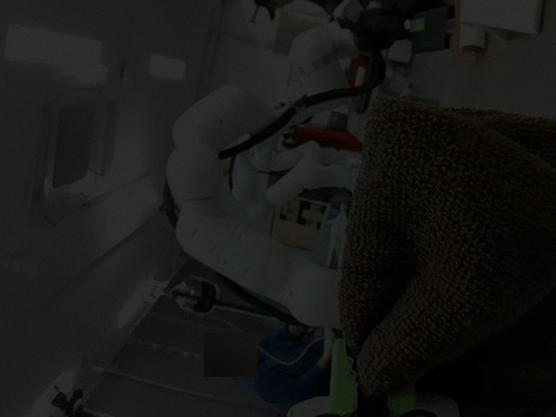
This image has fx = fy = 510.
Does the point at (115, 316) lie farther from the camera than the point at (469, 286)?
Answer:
yes
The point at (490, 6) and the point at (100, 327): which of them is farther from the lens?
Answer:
point at (100, 327)
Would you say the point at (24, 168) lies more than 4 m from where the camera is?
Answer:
no
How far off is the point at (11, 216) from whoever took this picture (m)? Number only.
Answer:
2.57
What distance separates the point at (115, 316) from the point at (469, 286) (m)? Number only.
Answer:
4.83
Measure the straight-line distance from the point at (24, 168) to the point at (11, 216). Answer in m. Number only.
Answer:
0.28
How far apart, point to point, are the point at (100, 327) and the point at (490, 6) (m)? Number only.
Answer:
4.26
